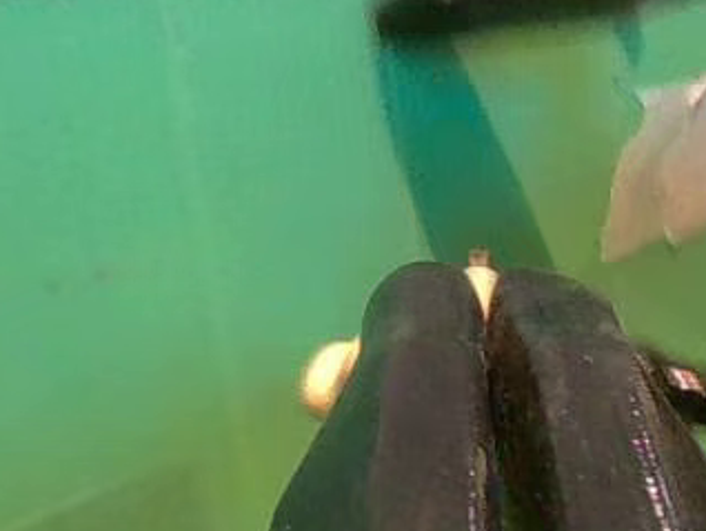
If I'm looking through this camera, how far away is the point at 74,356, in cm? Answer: The point at 74,356 has a depth from the camera of 17.9 cm.
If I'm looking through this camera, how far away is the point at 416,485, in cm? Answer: The point at 416,485 has a depth from the camera of 6.1 cm.
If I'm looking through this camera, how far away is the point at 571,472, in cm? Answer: The point at 571,472 has a depth from the camera of 6.2 cm.
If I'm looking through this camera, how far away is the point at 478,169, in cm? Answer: The point at 478,169 has a depth from the camera of 22.9 cm.
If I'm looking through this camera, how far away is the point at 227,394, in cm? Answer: The point at 227,394 has a depth from the camera of 19.9 cm.
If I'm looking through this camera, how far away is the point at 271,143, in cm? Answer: The point at 271,143 has a depth from the camera of 19.4 cm.
